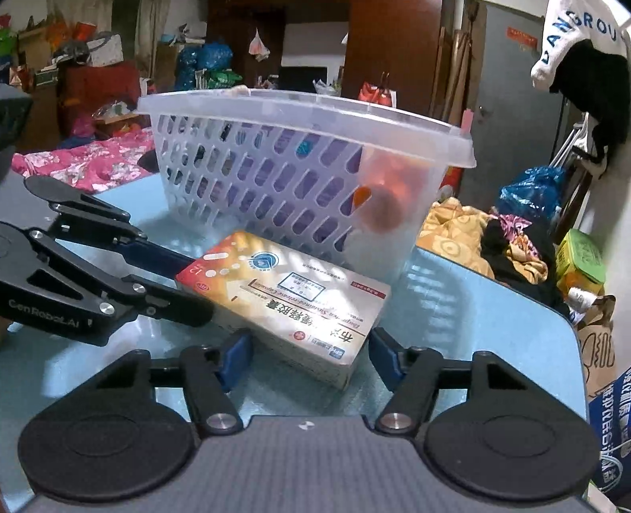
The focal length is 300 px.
Question: How far into the scene is the point at 254,31, counting from the camera?
Answer: Around 98 in.

Question: distance camera the point at 478,314
Answer: Around 9 in.

Question: Camera-to-point at 243,209 range?
Answer: Around 9 in.

Question: Can you tell how far the point at 268,342 is from the camera?
Answer: Around 6 in.

Question: The point at 268,342 to the point at 525,84, how far?
Answer: Around 108 in.

Question: How much distance separates the camera from the point at 294,298?
Answer: Around 7 in.

